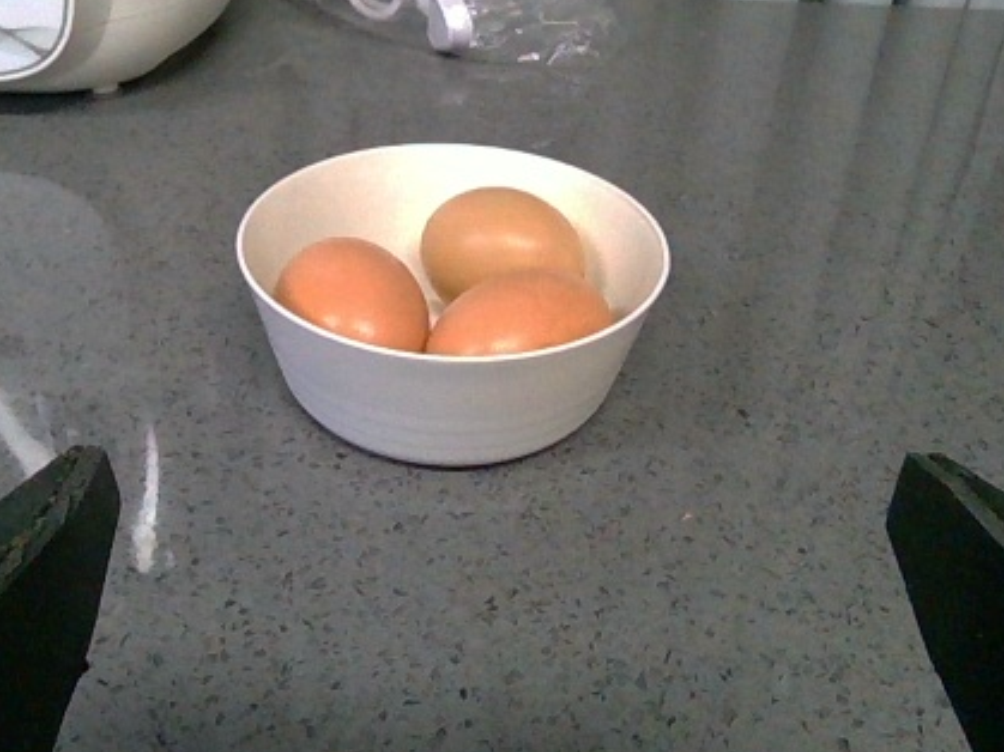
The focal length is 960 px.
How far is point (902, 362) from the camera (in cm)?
30.0
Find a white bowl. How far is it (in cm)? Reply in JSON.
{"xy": [420, 408], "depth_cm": 23.3}
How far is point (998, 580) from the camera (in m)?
0.08
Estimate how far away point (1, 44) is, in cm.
42.8
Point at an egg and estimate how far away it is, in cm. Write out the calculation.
Pixel: (346, 286)
Edges: (285, 265), (428, 313)
Apparent size = sqrt((428 - 285)^2 + (313 - 265)^2) = 151 px
True size: about 4.3 cm
Distance = focal length * true size / apparent size = 960 * 4.3 / 151 = 27.3 cm
